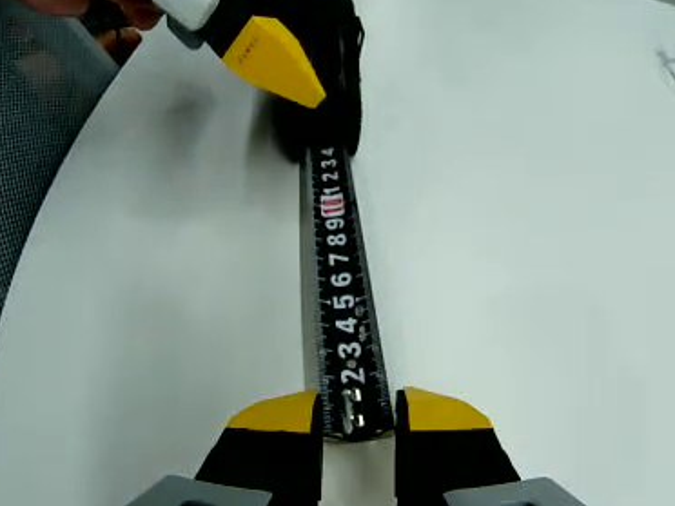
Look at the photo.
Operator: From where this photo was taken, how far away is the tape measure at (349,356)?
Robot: 4.7 inches
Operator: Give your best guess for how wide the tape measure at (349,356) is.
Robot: 0.8 inches
